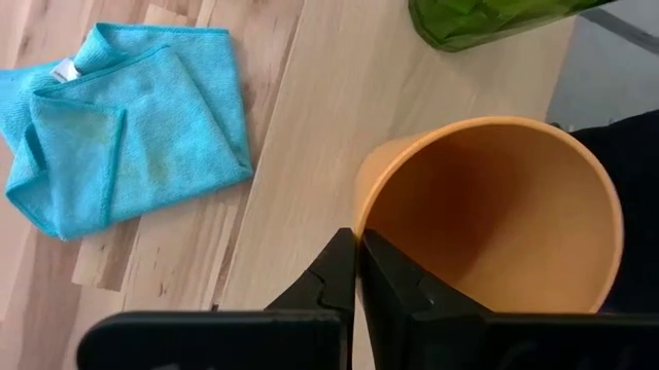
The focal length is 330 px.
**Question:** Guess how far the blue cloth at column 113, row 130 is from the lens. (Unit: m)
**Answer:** Approximately 0.300 m

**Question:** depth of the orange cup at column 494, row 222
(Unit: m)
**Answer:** Approximately 0.151 m

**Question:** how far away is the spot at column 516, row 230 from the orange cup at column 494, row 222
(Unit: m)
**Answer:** Approximately 0.010 m

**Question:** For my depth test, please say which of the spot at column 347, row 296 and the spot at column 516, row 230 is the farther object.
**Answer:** The spot at column 516, row 230

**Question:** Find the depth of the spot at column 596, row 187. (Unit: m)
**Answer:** Approximately 0.111 m

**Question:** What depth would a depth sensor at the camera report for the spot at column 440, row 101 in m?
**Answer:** Approximately 0.232 m

